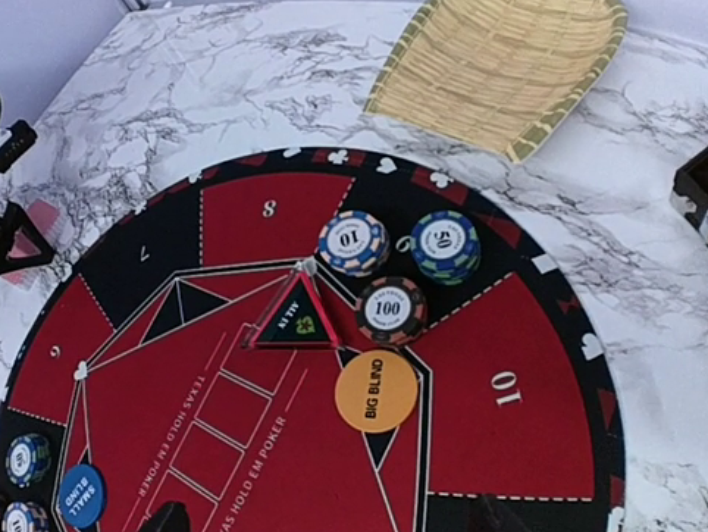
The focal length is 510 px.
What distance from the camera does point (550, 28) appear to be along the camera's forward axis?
1.222ft

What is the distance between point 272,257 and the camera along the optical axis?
0.354 metres

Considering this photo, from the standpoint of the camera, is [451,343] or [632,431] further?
[451,343]

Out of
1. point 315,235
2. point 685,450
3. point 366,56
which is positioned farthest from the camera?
point 366,56

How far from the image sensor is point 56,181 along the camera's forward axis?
50.4cm

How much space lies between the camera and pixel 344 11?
0.480 meters

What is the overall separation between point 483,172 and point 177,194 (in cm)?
25.4

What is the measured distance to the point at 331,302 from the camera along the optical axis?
322mm

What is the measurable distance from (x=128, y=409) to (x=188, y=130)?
26.9cm

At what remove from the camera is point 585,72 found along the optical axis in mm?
317

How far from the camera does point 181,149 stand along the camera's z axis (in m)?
0.451

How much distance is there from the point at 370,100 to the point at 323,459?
0.247m

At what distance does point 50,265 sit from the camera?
438 millimetres

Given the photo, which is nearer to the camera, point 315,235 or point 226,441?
point 226,441

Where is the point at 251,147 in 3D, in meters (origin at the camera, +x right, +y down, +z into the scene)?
(-0.086, -0.101, 0.418)

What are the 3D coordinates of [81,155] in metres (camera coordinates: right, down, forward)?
(-0.309, -0.128, 0.511)

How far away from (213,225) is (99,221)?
144 millimetres

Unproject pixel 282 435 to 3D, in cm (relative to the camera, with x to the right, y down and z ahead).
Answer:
(-4.2, 10.1, 28.9)

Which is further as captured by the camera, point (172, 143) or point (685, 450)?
point (172, 143)

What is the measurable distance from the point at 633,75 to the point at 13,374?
1.923ft

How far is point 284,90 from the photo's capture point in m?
0.444

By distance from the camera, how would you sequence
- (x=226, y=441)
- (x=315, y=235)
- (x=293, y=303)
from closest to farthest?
(x=226, y=441)
(x=293, y=303)
(x=315, y=235)

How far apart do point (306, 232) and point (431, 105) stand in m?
0.128
